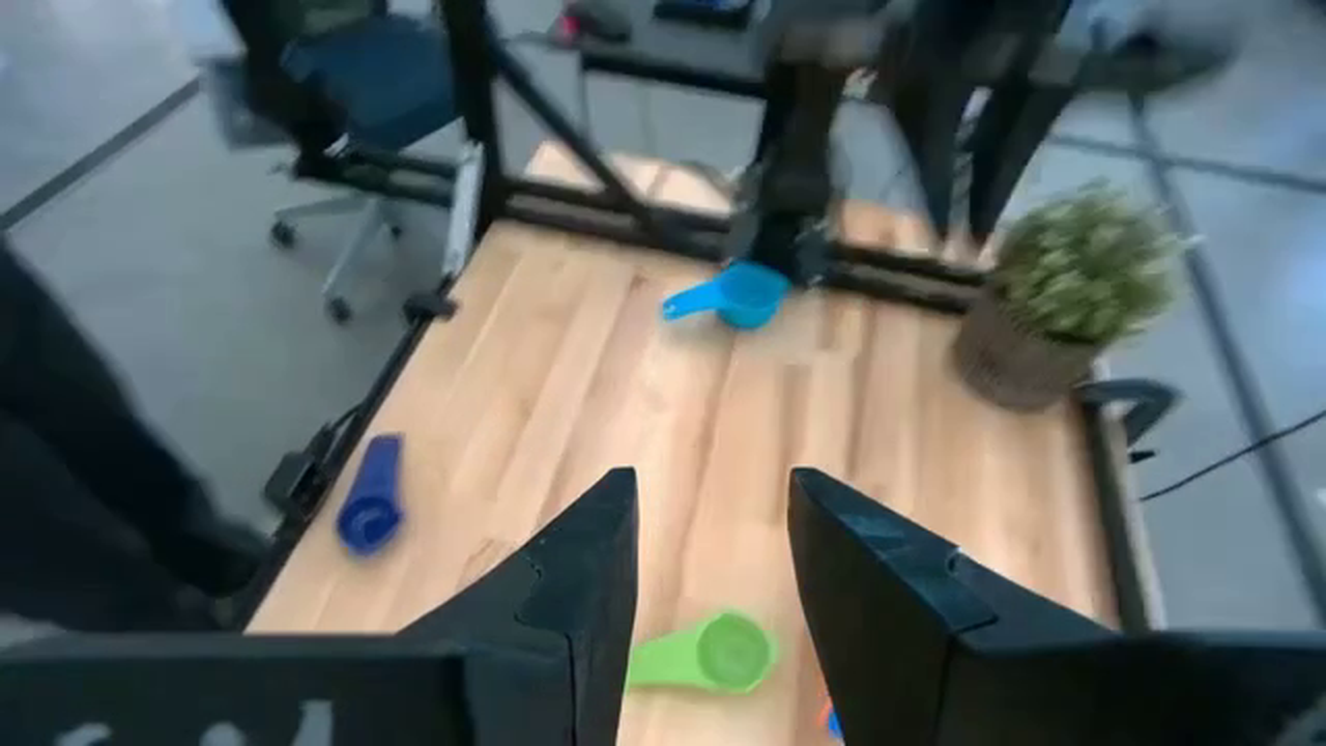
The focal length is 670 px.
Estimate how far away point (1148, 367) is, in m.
2.03
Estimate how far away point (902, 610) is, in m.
0.07
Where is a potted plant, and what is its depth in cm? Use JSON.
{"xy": [1074, 291], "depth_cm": 59.7}
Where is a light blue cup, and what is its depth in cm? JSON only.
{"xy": [742, 293], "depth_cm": 77.2}
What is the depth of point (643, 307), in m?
0.79
